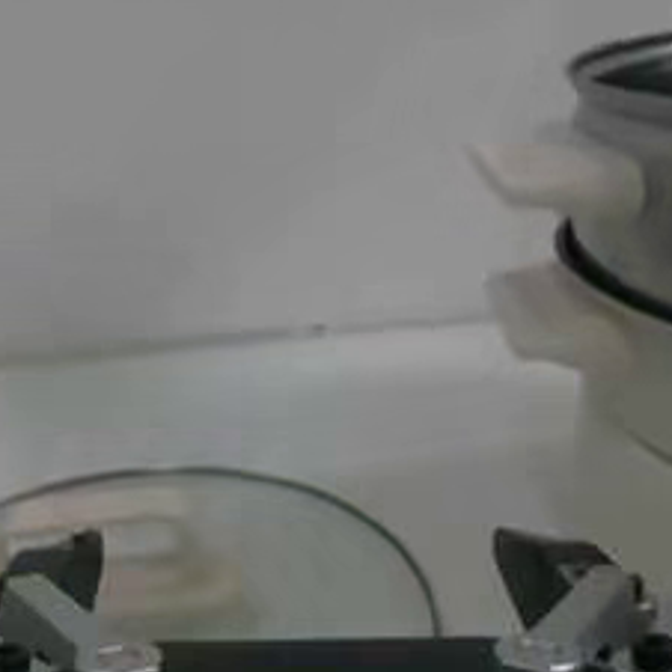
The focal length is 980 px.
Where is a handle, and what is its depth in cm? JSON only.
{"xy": [554, 325], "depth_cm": 36.3}
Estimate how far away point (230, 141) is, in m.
0.692
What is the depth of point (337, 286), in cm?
73.0
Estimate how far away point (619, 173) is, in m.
0.328
